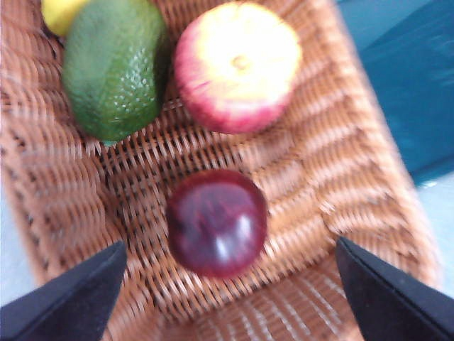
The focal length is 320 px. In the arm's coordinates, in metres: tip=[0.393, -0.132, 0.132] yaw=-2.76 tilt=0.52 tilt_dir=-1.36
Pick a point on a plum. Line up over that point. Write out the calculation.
Plum: pixel (216, 222)
Where the gripper would land: (227, 242)
Error right in the image ≈ -0.006 m
Error up in the image ≈ 0.010 m
Image right, in the arm's axes = (cos(yaw), sin(yaw)) = (cos(-2.76), sin(-2.76)) = (-0.928, -0.372)
Image up, in the arm's axes = (-sin(yaw), cos(yaw)) = (0.372, -0.928)
Move = error right · image right + error up · image up = -0.006 · (-0.928, -0.372) + 0.010 · (0.372, -0.928) = (0.009, -0.007) m
Goal = tip + move = (0.393, -0.132) + (0.009, -0.007) = (0.402, -0.139) m
Length of the move = √(0.009² + (-0.007)²) = 0.011 m
Lined up before the move (within 0.02 m)? 0.011 < 0.02, so yes
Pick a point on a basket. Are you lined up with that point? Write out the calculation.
Basket: pixel (298, 214)
Where the gripper would land: (227, 242)
Error right in the image ≈ 0.054 m
Error up in the image ≈ 0.015 m
Image right, in the arm's axes = (cos(yaw), sin(yaw)) = (cos(-2.76), sin(-2.76)) = (-0.928, -0.372)
Image up, in the arm's axes = (-sin(yaw), cos(yaw)) = (0.372, -0.928)
Move = error right · image right + error up · image up = 0.054 · (-0.928, -0.372) + 0.015 · (0.372, -0.928) = (-0.045, -0.034) m
Goal = tip + move = (0.393, -0.132) + (-0.045, -0.034) = (0.348, -0.166) m
Length of the move = √((-0.045)² + (-0.034)²) = 0.056 m
Lined up (within 0.02 m)? 0.056 ≥ 0.02, so no
